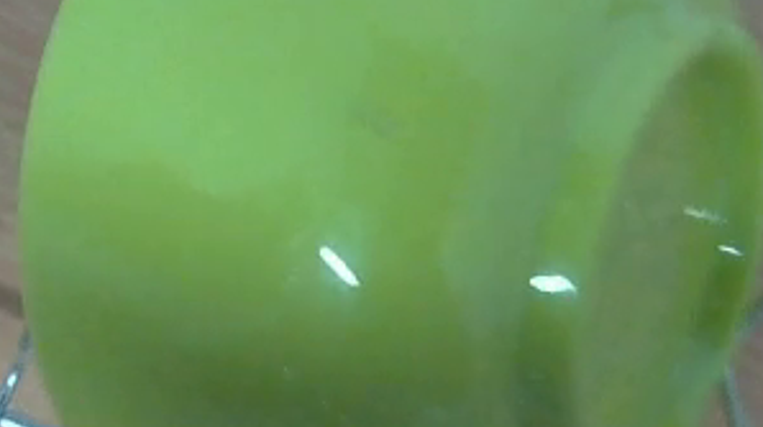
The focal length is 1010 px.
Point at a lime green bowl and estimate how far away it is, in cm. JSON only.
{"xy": [357, 170], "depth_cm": 9.7}
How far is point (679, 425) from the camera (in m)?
0.132
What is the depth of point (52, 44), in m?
0.106
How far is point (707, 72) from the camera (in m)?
0.114
